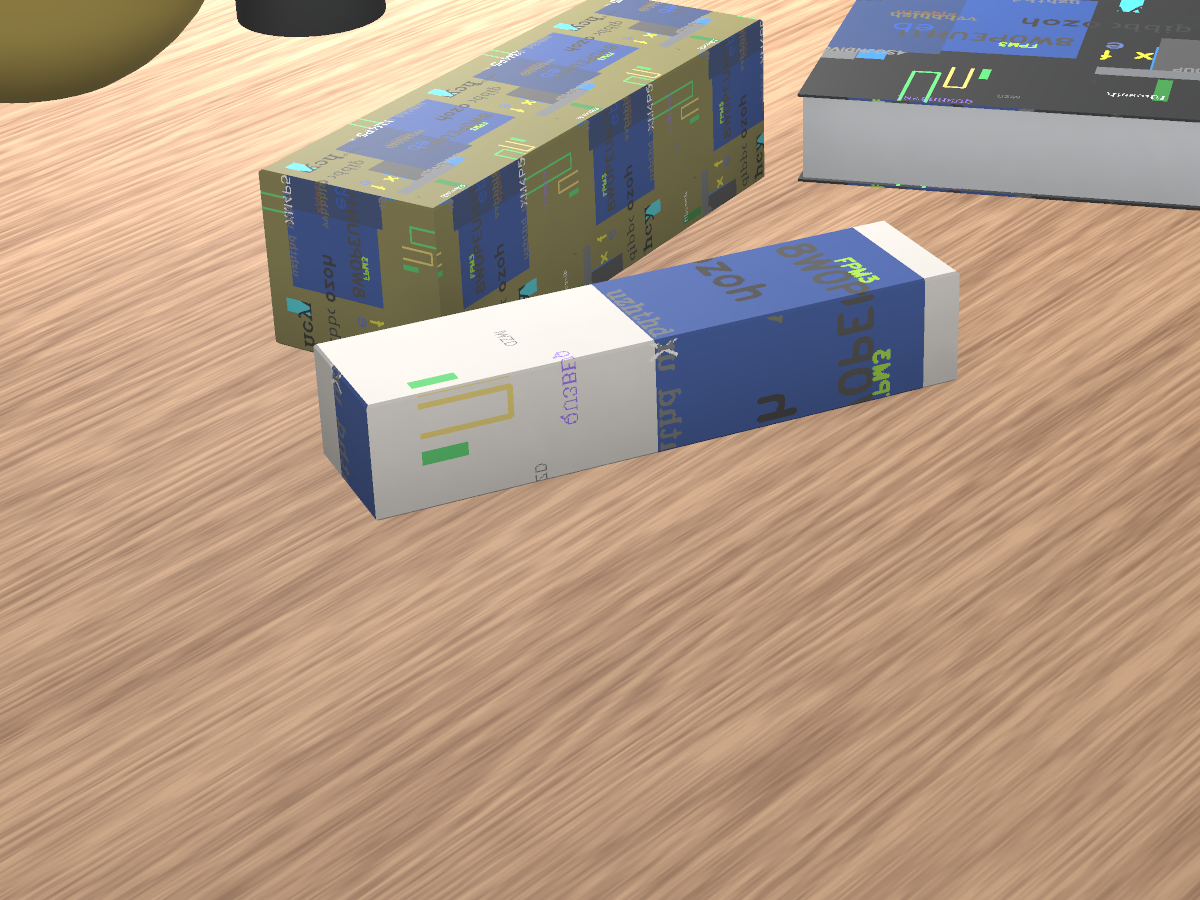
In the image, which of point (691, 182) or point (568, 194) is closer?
point (568, 194)

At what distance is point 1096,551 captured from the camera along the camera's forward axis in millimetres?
753

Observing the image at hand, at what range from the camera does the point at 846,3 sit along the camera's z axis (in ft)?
3.862

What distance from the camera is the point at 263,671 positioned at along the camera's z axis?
714mm

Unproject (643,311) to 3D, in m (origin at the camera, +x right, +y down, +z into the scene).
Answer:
(0.013, -0.042, 0.815)

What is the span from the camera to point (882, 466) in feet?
2.631

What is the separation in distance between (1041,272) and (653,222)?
13.4cm

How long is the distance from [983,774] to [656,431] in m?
0.188

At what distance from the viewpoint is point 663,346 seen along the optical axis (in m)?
0.799

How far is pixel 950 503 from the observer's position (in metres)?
0.781

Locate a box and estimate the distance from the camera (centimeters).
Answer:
(517,171), 86.4 centimeters

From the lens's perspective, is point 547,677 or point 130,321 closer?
point 547,677

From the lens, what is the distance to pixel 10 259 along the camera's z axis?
3.160 ft

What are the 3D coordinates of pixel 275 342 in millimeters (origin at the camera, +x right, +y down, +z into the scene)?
(-107, -35, 894)

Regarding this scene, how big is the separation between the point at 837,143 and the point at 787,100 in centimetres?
8.9

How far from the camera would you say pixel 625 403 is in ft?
2.631

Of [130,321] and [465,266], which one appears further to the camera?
[130,321]

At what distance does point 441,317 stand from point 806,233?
18.8 cm
